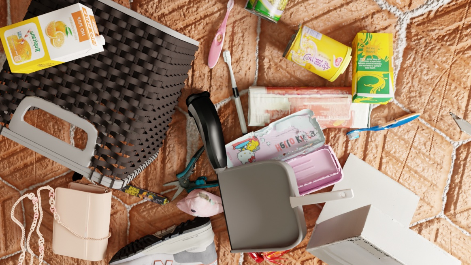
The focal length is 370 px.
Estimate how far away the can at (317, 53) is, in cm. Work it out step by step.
Opposite edges: (289, 40), (346, 68)
Actual span ≈ 11.2 cm
Span in pixels = √((346 − 289)² + (68 − 40)²) = 64 px
Distance = focal length × actual span / span in pixels = 370 × 11.2 / 64 = 64.8 cm
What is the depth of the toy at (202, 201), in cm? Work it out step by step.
Opposite edges: (184, 197), (222, 212)
Actual span ≈ 8.4 cm
Span in pixels = √((222 − 184)² + (212 − 197)²) = 41 px
Distance = focal length × actual span / span in pixels = 370 × 8.4 / 41 = 75.8 cm
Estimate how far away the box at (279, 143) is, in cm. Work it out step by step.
Opposite edges: (227, 167), (319, 125)
Actual span ≈ 19.4 cm
Span in pixels = √((319 − 227)² + (167 − 125)²) = 101 px
Distance = focal length × actual span / span in pixels = 370 × 19.4 / 101 = 71.1 cm
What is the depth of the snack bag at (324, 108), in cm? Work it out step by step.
Opposite edges: (248, 107), (371, 108)
Actual span ≈ 23.0 cm
Span in pixels = √((371 − 248)² + (108 − 107)²) = 123 px
Distance = focal length × actual span / span in pixels = 370 × 23.0 / 123 = 69.2 cm
